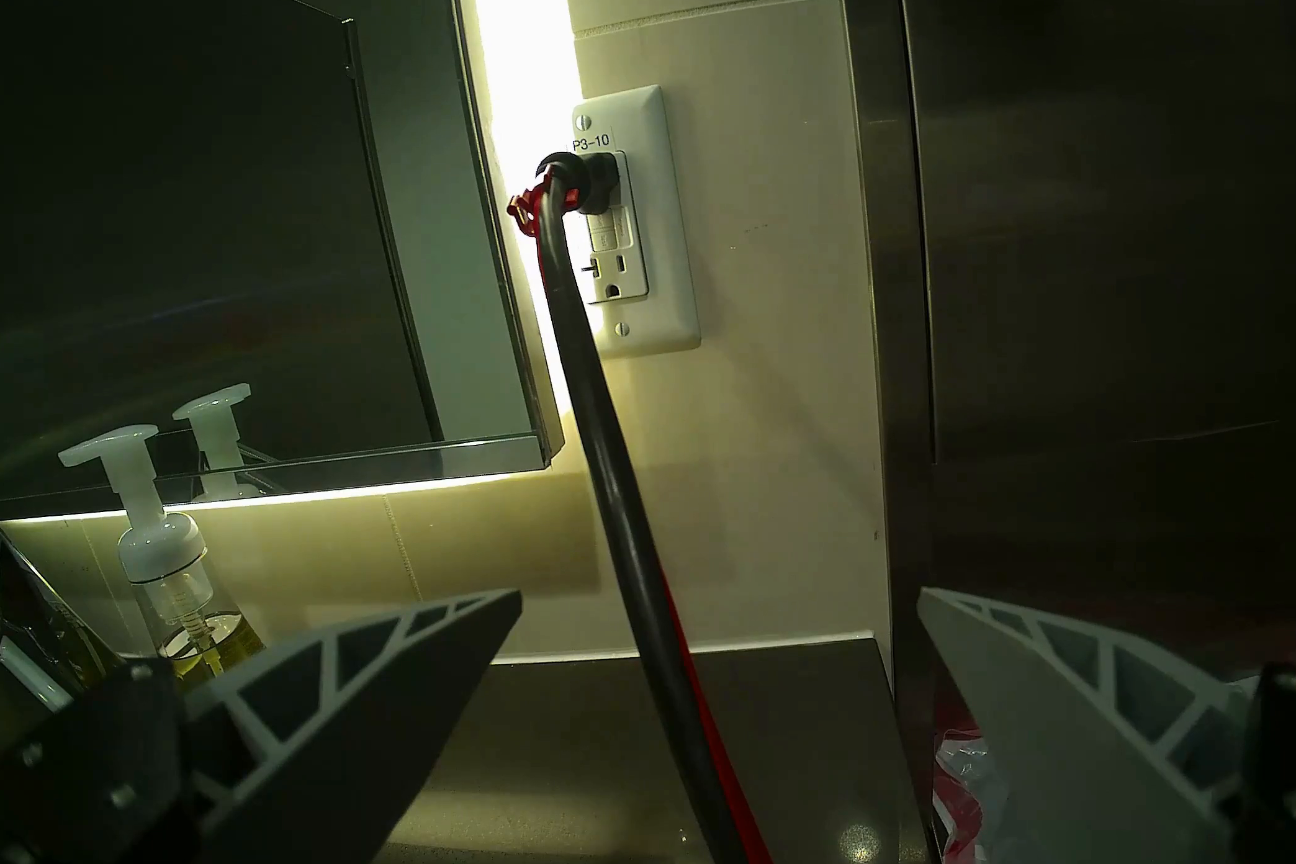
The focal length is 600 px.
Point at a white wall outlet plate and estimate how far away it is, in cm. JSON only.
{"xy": [627, 255], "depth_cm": 28.2}
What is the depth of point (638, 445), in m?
0.320
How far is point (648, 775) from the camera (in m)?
0.278
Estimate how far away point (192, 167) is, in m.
0.236
